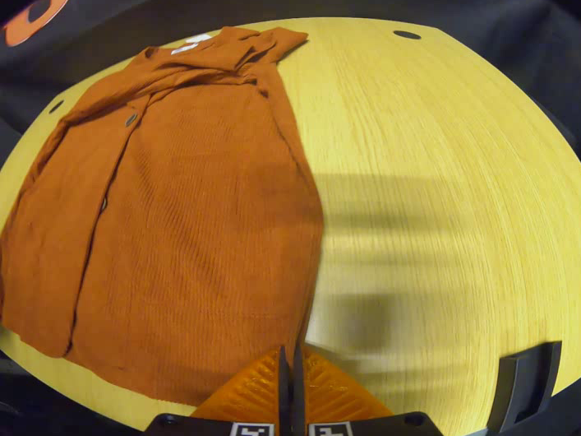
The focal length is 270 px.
### How far back from the lens is the surface at 152,343? Report lengths in metres. No need to be exact.
I'd estimate 0.14 m.

### is the garment seen at 174,209 nearer to camera compared to the surface at 239,100
(Y/N)
Y

### Which is nearer to the camera, would you say: the surface at 509,228 or the surface at 144,160?
the surface at 509,228

### What distance is the surface at 463,246 from the camera at? Report lengths in metres. No need to be exact.
Around 0.16 m.

